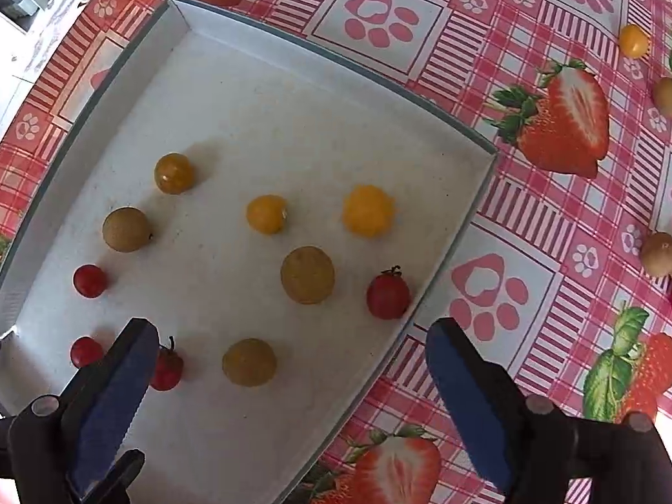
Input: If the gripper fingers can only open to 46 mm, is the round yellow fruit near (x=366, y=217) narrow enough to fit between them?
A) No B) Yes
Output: B
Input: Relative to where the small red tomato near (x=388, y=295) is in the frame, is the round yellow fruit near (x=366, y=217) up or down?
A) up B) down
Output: A
